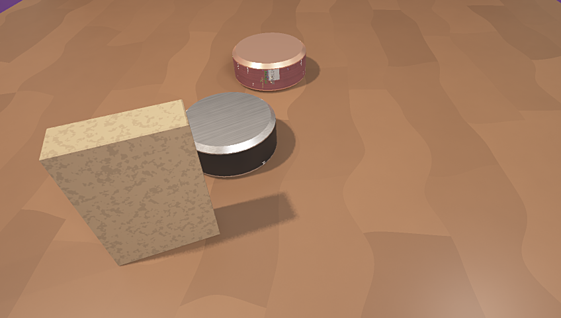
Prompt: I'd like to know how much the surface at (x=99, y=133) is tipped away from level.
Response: 0 deg

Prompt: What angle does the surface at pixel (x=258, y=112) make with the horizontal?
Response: 0 deg

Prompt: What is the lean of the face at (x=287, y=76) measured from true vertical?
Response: 0 deg

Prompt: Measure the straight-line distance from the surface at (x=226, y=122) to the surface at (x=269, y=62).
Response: 4.2 inches

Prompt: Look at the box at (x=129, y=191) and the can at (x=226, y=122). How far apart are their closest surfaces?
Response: 1.2 inches

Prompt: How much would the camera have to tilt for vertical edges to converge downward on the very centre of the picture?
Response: 46 deg

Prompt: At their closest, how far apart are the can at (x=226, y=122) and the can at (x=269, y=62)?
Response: 1.9 inches

